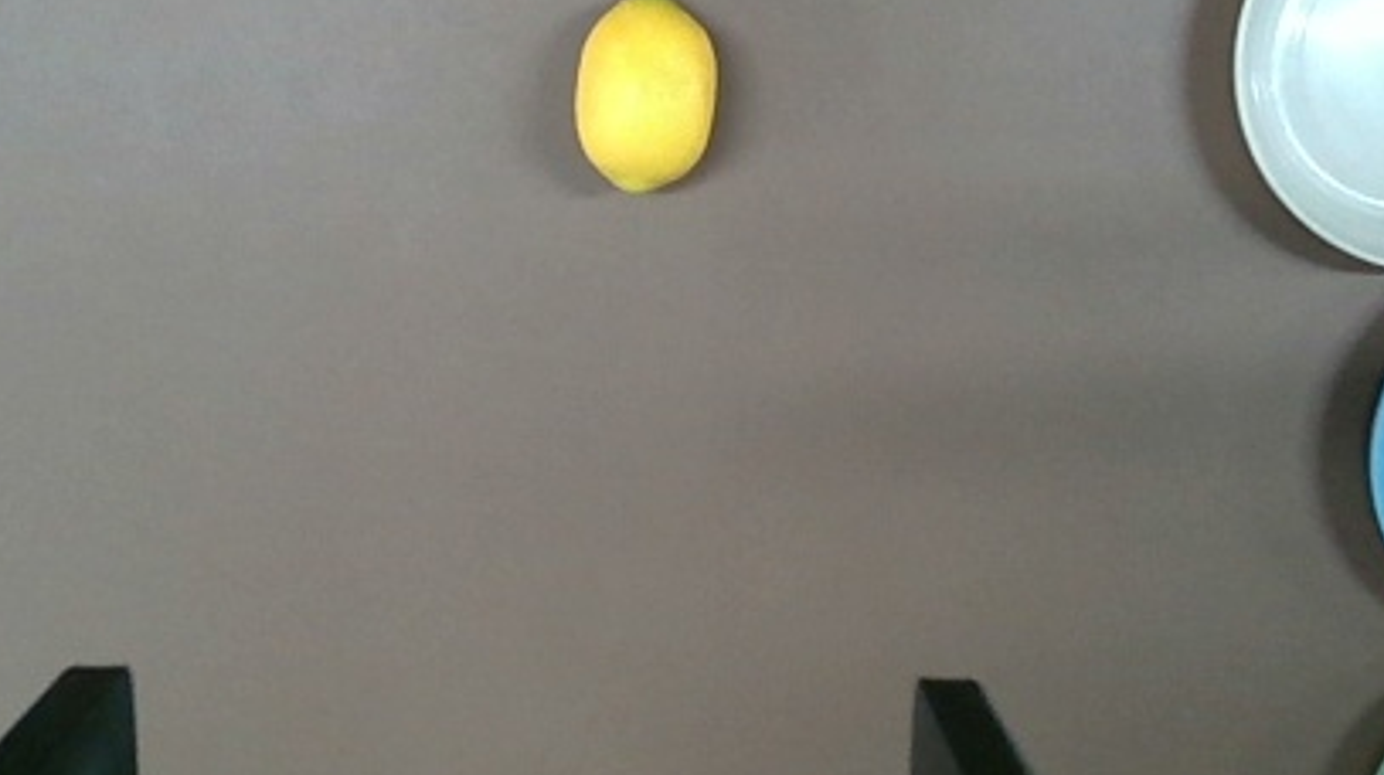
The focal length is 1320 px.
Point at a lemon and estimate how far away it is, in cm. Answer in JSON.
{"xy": [647, 90], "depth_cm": 56.9}
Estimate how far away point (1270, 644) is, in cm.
64.6
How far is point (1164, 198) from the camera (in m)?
0.625
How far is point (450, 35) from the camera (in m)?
0.624
